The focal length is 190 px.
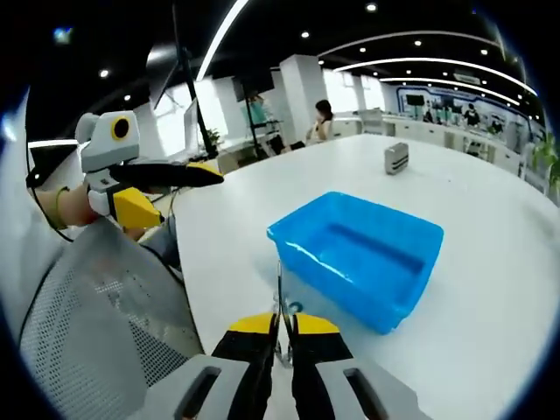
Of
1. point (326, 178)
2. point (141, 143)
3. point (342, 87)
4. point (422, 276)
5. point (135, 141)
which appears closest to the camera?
point (422, 276)

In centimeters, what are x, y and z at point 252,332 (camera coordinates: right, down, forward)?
(-1.4, 5.1, 7.5)

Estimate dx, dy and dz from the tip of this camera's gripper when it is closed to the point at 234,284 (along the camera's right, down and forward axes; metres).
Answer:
(-0.064, 0.014, 0.089)

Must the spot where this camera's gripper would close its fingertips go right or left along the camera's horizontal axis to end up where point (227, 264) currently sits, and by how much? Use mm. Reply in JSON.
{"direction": "left", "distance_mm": 81}

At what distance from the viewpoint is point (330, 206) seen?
0.253 m

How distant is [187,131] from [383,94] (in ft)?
22.232

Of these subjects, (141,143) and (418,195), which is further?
(141,143)

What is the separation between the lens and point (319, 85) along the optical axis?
10.576ft

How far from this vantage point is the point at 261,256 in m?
0.250

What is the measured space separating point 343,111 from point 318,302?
590.5 cm

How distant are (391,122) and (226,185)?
2.755m

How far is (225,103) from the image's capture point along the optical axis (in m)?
3.474

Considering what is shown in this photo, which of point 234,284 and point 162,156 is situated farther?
point 162,156

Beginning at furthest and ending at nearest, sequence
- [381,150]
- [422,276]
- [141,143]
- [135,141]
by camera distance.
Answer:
[141,143] → [381,150] → [135,141] → [422,276]

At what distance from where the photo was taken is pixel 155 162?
0.175 m

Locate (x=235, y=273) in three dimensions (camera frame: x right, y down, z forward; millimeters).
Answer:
(-61, 65, 232)

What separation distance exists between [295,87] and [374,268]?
430.9cm

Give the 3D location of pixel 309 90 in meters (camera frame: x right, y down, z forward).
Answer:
(0.577, -2.849, 3.167)

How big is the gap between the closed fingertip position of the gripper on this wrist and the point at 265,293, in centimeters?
7.5

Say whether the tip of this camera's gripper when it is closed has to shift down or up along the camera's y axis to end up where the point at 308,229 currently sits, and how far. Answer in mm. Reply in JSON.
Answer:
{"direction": "up", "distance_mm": 54}

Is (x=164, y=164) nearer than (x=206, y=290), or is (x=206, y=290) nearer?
(x=164, y=164)

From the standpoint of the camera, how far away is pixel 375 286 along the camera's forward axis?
0.166 metres

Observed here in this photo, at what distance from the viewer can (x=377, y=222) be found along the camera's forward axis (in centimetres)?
20.6

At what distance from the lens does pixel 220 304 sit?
191mm

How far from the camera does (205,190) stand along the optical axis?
0.595m

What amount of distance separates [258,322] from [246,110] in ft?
6.767

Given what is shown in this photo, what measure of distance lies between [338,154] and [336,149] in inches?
4.03
